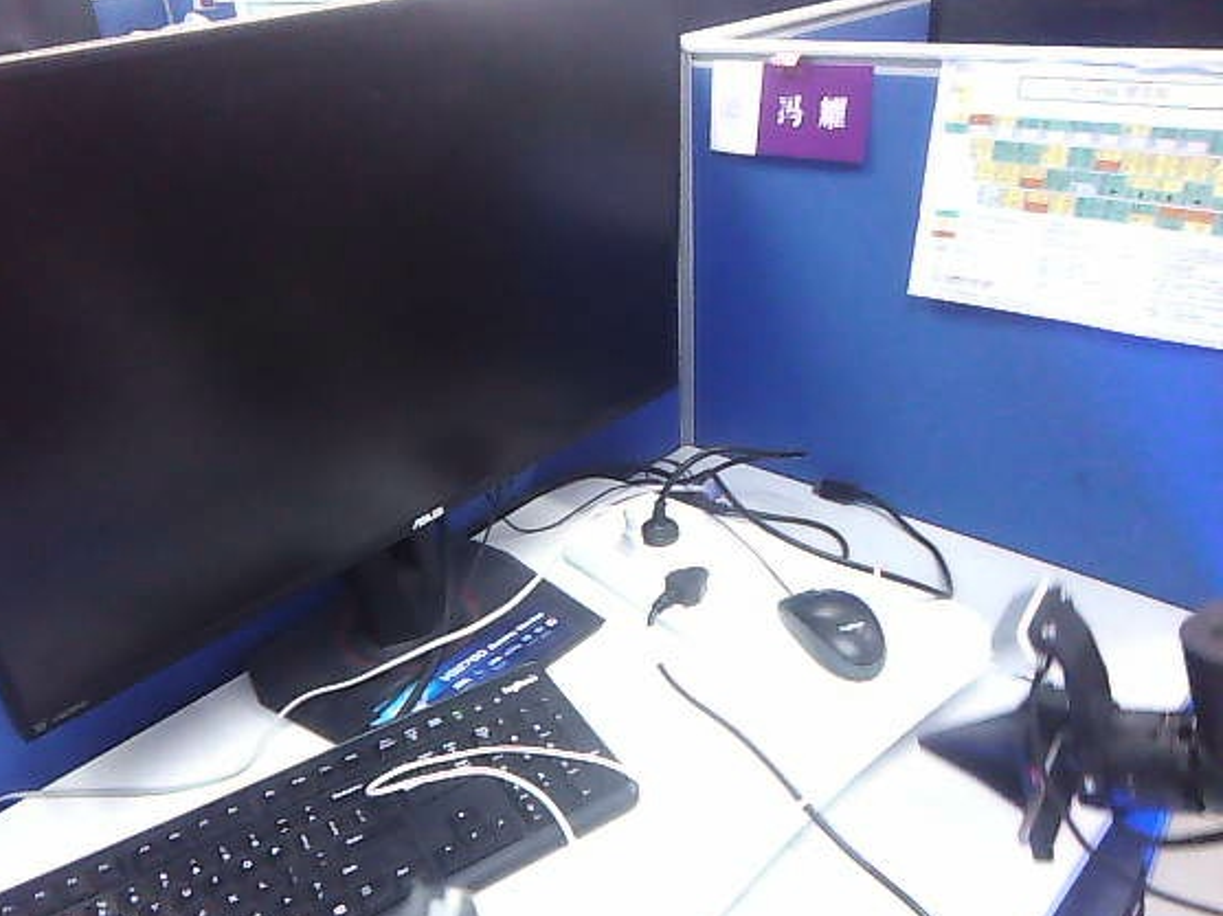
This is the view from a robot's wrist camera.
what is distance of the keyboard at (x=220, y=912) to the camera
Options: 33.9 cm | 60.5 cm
60.5 cm
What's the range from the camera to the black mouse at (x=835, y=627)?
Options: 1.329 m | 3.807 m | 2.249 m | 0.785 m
0.785 m
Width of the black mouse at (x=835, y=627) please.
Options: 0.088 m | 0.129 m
0.088 m
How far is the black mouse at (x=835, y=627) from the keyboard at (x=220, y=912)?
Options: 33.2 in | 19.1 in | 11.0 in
19.1 in
